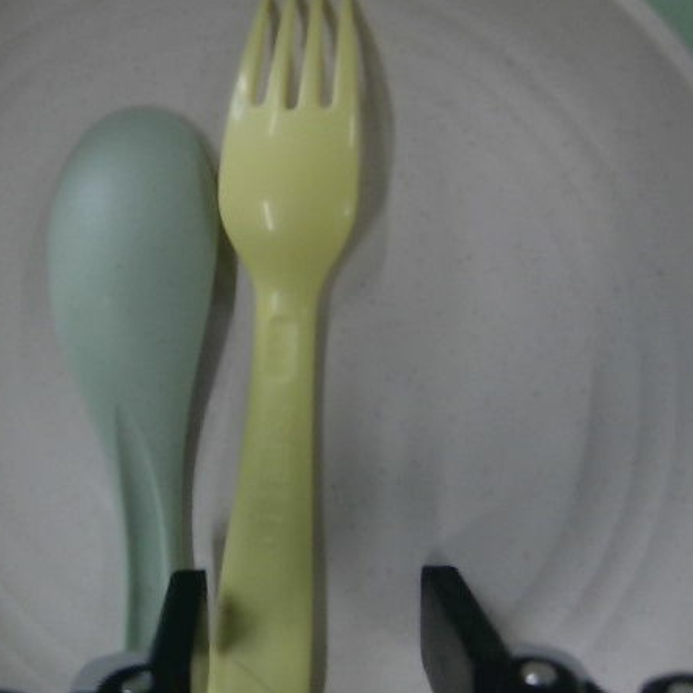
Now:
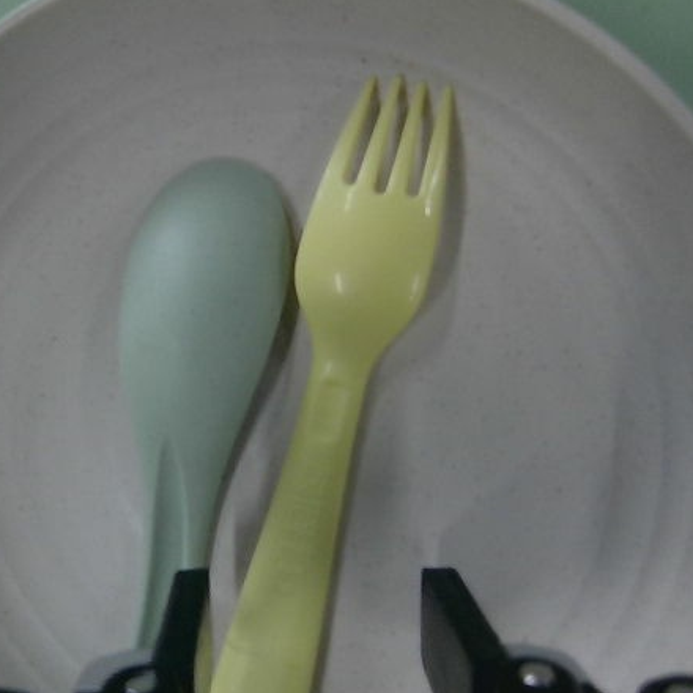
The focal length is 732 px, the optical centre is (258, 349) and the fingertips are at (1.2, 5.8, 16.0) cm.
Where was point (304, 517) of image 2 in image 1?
[276, 464]
